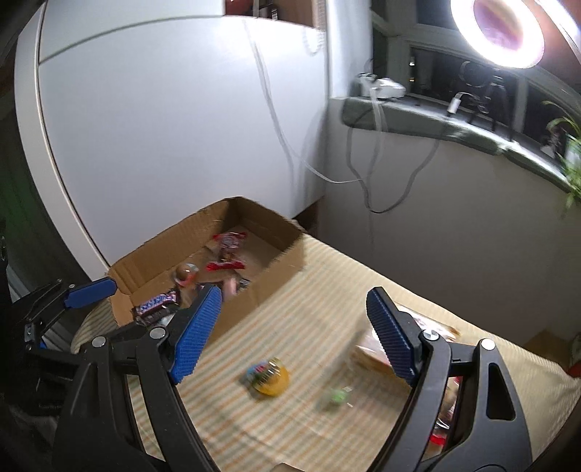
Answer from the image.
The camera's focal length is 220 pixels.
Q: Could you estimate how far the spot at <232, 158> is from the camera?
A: Around 40.2 centimeters.
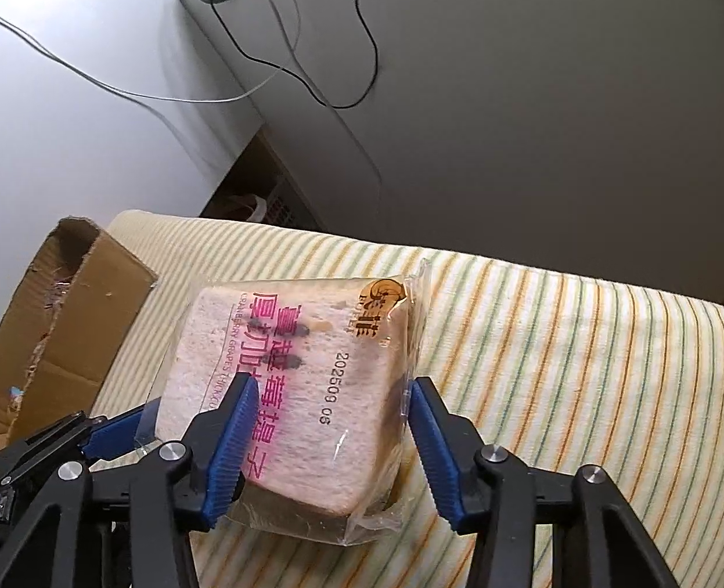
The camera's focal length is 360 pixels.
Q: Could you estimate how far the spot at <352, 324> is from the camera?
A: Around 11.6 centimeters.
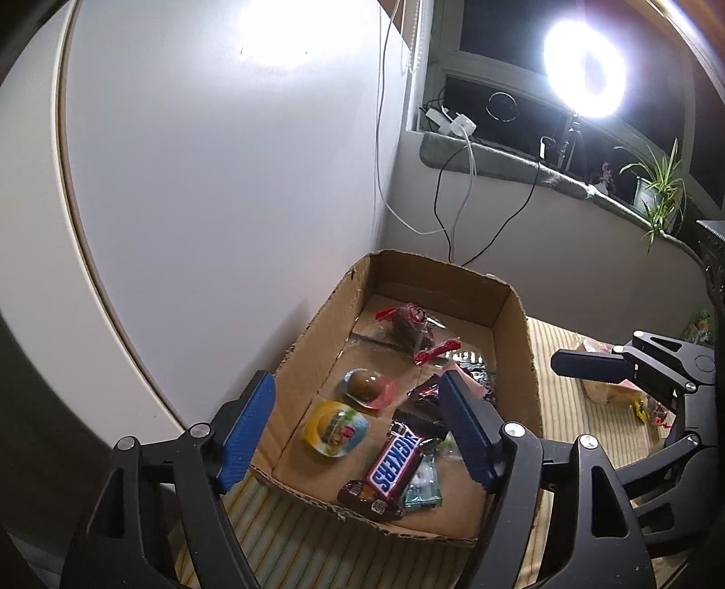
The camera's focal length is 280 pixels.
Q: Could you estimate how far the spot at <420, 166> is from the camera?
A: Around 55.7 centimeters.
